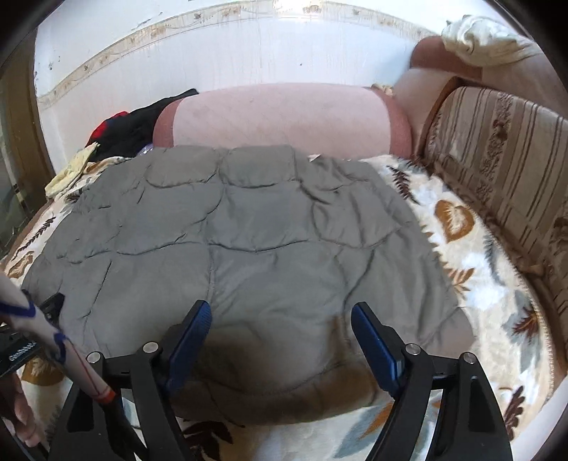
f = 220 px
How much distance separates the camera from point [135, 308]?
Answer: 0.122 m.
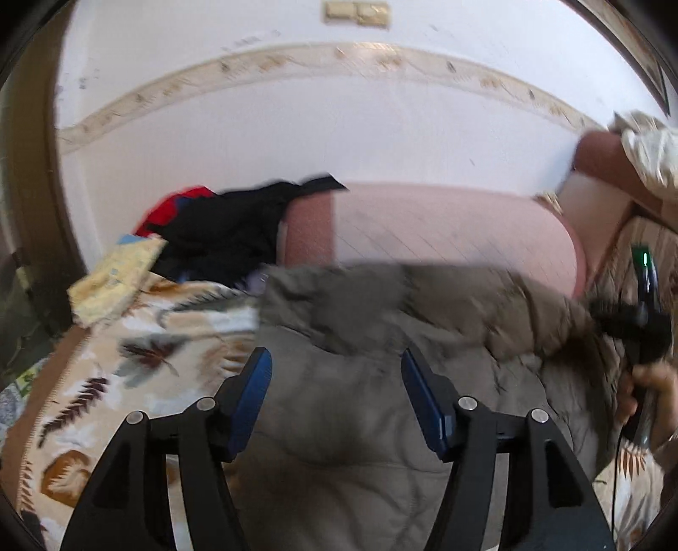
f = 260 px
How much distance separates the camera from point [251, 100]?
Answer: 0.515 m.
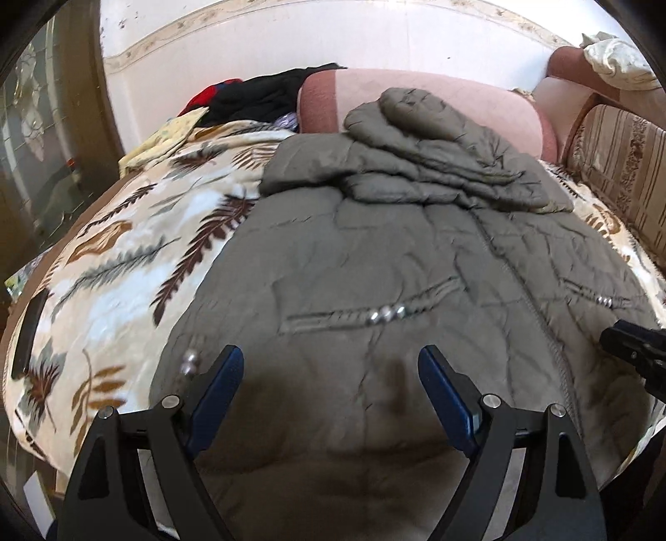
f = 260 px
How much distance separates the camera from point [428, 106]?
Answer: 0.288 m.
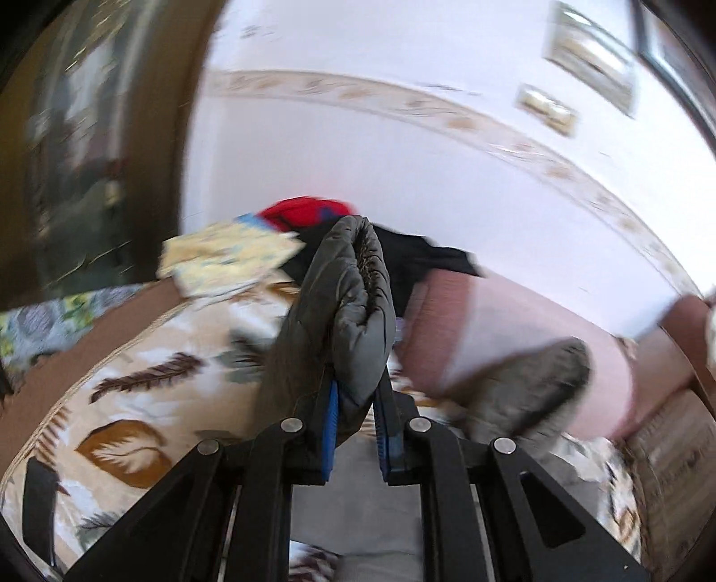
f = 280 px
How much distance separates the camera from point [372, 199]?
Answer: 0.711 m.
